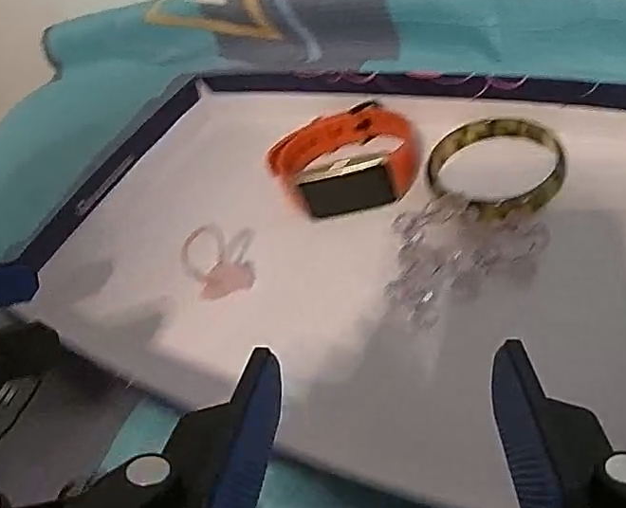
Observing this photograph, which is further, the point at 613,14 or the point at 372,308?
the point at 613,14

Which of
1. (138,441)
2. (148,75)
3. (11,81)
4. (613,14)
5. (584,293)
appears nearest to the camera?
(584,293)

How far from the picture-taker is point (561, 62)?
0.990ft

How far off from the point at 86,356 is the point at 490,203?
16.7cm

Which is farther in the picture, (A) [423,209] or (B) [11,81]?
(B) [11,81]

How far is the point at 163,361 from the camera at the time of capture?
23.4 centimetres

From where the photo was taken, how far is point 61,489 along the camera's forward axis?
8.15 inches

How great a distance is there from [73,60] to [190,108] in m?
0.305

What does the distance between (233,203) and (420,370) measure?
0.462ft

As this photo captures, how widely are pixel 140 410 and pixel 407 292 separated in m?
0.116

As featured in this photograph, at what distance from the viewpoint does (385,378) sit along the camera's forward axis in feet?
0.641

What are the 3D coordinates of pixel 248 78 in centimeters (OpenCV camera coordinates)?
(-3.9, -10.2, 33.0)

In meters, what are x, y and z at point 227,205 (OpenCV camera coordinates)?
(-0.044, -0.024, 0.292)

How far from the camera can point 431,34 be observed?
342mm

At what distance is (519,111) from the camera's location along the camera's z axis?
248 mm

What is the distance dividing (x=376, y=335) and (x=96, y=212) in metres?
0.180

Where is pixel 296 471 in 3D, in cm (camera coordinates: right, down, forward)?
(-0.7, 7.2, 18.3)

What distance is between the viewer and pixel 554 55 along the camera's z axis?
0.993 ft

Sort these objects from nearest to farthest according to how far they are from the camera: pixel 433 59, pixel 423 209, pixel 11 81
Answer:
1. pixel 423 209
2. pixel 433 59
3. pixel 11 81

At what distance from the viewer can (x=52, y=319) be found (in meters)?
0.277

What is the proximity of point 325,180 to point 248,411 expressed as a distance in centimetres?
15.8

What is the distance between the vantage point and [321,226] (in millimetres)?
258
